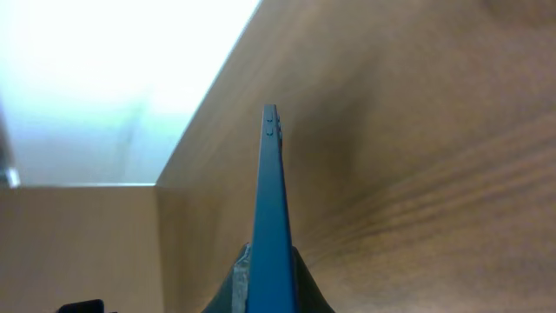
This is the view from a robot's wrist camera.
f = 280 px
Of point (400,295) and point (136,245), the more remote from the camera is point (136,245).
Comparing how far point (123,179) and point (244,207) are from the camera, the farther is point (123,179).
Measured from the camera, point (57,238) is 76 centimeters away.
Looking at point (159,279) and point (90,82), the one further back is point (159,279).
